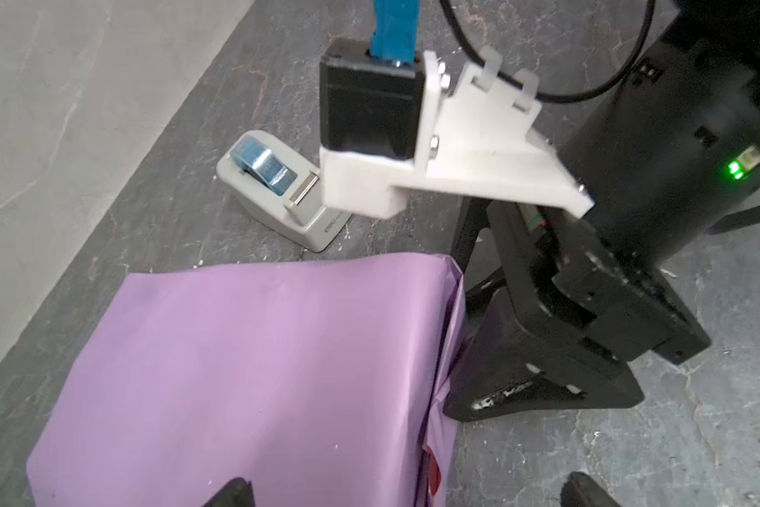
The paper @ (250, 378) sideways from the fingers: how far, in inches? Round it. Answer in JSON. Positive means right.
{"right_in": -3}
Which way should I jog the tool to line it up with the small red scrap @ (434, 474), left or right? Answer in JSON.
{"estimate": "right"}
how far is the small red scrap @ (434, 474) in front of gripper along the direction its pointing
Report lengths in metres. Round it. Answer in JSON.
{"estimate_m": 0.04}
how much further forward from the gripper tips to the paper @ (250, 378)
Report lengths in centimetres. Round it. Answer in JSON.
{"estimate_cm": 7}
